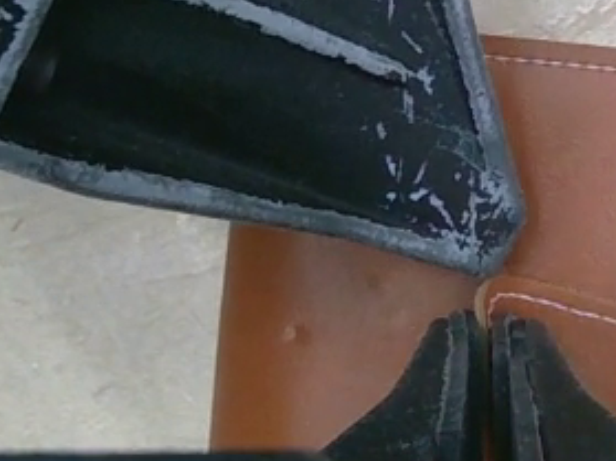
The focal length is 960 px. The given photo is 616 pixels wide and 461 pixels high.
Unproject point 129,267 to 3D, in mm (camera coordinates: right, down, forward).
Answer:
(-34, 7, 203)

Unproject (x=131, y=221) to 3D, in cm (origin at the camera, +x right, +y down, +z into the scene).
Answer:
(-3.4, -0.2, 20.2)

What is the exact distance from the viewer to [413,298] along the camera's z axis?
16.2 cm

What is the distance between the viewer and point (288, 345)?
0.17 meters

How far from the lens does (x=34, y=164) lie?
104 millimetres

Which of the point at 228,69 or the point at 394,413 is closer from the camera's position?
the point at 394,413

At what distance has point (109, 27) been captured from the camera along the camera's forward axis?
0.11 m

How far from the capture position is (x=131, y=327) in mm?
204

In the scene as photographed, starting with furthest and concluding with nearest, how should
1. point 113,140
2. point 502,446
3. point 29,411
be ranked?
point 29,411 > point 113,140 > point 502,446

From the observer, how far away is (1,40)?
0.10 metres

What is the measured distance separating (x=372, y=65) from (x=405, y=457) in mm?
56

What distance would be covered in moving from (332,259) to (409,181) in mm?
37

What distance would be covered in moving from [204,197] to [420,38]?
0.03m

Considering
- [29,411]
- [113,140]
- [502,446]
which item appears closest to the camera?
[502,446]

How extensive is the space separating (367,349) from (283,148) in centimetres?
5.3

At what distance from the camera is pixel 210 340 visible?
0.20 metres

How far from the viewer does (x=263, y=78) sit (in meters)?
0.12

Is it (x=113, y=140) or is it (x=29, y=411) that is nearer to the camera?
(x=113, y=140)

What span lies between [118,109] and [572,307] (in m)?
0.08

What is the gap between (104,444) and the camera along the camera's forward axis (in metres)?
0.21

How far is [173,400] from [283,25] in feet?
0.35

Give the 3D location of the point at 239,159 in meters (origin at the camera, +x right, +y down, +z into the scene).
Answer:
(-0.008, -0.009, 0.123)

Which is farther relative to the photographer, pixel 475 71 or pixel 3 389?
pixel 3 389
